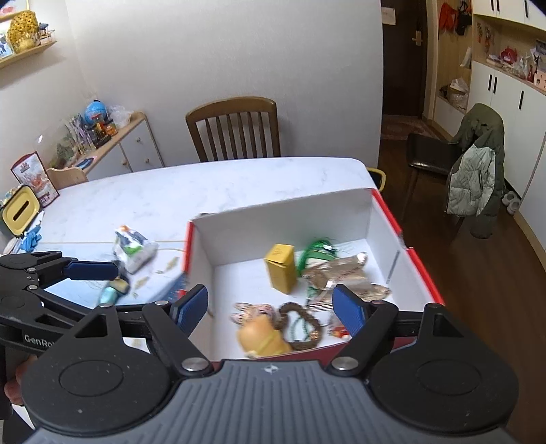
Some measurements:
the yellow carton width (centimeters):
3.8
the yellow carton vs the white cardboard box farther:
white cardboard box
